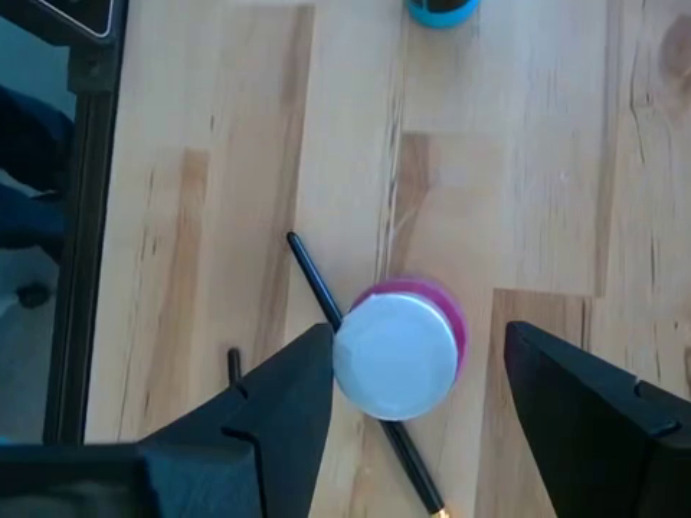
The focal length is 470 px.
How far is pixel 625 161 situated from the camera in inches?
7.01

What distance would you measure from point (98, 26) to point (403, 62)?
138mm

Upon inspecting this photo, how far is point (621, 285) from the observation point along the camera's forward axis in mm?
177

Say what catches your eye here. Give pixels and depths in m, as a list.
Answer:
- brush (408, 458): 0.190 m

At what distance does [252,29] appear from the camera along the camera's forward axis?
8.58 inches

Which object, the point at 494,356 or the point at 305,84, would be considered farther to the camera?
the point at 305,84

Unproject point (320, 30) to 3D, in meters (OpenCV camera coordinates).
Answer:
(-0.011, -0.103, 0.210)

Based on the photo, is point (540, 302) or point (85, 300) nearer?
point (540, 302)

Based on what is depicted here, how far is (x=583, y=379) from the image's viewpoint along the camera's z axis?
0.231 ft

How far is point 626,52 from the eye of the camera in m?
0.18

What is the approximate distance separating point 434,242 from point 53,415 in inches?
7.92

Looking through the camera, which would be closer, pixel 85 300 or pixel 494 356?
pixel 494 356

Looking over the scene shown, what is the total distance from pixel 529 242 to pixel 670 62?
0.09 meters

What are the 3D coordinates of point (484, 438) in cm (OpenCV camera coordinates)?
(5.8, 7.4, 18.8)

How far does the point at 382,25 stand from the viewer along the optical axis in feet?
0.67

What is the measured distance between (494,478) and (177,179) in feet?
0.63

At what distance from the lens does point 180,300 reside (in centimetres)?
22.2

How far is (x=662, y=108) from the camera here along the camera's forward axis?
0.575 feet
